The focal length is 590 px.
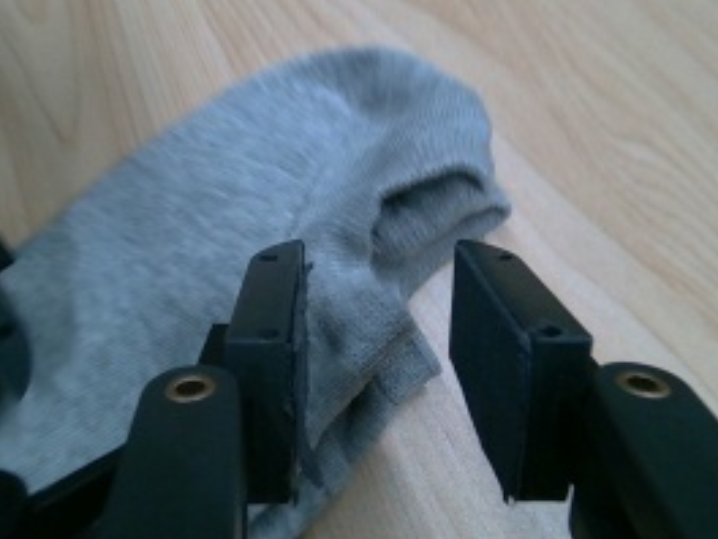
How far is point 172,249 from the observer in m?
0.117

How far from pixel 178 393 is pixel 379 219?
0.058m

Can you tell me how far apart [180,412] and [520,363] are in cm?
3.8

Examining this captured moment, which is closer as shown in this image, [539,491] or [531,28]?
[539,491]

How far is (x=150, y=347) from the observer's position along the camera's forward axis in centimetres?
10.3

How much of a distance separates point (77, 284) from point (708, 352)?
0.488 ft

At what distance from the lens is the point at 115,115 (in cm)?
15.5

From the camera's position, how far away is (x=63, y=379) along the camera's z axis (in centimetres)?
9.7

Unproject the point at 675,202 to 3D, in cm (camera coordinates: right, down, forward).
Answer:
(9.2, -2.0, 17.5)

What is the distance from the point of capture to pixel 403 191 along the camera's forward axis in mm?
112

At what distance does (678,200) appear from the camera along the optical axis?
0.577 ft

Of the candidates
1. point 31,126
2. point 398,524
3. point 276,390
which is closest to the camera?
point 276,390

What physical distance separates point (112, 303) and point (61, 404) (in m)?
0.020

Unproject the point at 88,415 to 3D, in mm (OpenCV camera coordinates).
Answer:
(-44, 24, 95)

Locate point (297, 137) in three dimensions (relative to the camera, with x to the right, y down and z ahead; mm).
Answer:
(-15, -31, 139)

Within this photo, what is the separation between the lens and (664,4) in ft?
0.724

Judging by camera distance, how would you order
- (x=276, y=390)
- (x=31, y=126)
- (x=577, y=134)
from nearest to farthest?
(x=276, y=390) → (x=31, y=126) → (x=577, y=134)

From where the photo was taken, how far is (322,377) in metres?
0.100

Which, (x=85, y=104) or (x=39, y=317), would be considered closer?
(x=39, y=317)

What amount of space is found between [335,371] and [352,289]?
0.014 m

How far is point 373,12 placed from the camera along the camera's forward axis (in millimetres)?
192

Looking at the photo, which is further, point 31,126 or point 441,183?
point 31,126

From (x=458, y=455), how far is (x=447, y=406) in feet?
0.034
